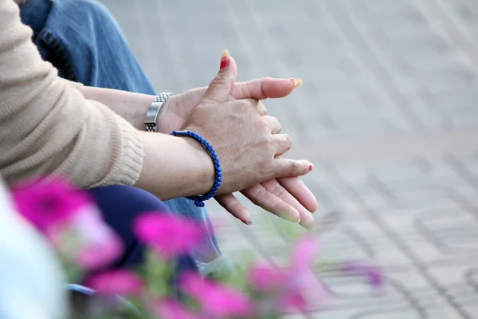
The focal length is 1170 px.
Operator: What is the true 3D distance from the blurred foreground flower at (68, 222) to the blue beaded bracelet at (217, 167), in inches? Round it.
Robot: roughly 16 in
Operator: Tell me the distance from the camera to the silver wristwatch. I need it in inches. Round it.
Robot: roughly 45 in
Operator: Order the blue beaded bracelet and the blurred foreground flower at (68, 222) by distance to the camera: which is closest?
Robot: the blurred foreground flower
